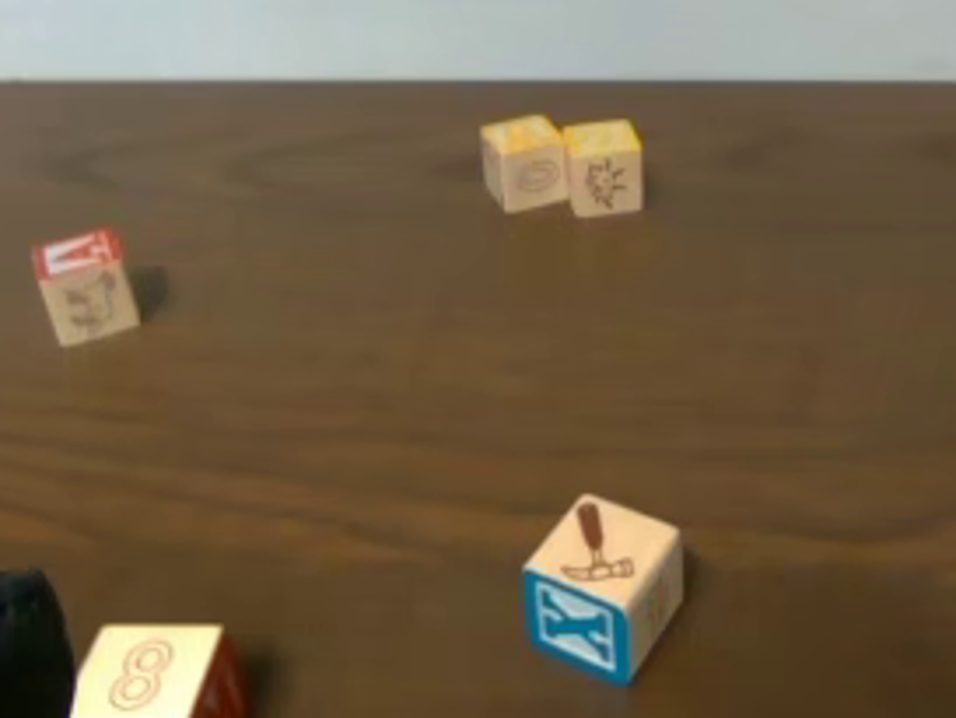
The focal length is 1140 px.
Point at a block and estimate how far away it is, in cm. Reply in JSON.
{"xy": [604, 572], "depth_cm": 28.1}
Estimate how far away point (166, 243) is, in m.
0.479
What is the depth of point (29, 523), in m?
0.341
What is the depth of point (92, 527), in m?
0.339
